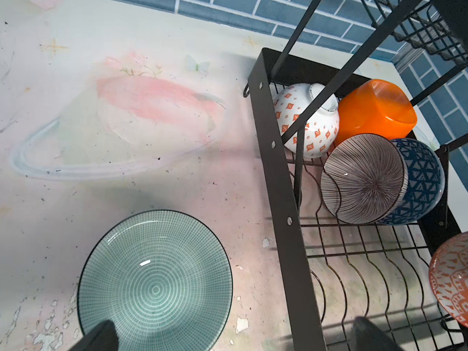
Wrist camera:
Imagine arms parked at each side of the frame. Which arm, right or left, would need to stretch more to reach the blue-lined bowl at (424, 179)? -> left
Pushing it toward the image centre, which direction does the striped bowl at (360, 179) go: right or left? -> left
